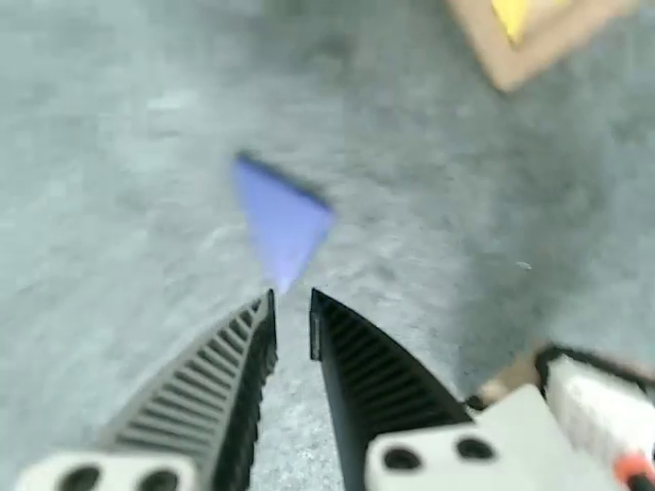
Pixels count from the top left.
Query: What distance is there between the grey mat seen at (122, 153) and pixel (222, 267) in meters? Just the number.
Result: 0.068
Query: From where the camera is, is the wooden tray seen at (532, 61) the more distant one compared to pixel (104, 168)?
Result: No
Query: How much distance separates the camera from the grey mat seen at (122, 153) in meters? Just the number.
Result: 0.202
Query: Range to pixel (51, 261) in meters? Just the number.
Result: 0.225
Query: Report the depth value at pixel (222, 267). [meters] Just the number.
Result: 0.226
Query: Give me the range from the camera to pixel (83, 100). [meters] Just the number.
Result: 0.191
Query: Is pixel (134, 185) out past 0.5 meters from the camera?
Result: No
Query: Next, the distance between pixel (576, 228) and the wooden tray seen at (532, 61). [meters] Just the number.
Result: 0.083
